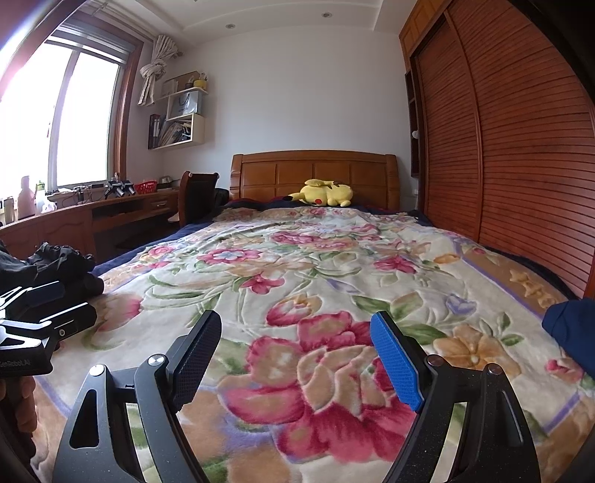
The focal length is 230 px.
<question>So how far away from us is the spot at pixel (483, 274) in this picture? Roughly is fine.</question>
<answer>18 in.</answer>
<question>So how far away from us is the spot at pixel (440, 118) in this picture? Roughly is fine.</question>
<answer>40 in.</answer>
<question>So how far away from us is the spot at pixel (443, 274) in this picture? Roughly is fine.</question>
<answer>21 in.</answer>
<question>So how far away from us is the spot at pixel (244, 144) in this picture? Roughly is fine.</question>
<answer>72 in.</answer>
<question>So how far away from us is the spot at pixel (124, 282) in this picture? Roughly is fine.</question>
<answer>20 in.</answer>
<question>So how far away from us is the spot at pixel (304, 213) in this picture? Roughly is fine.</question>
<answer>59 in.</answer>
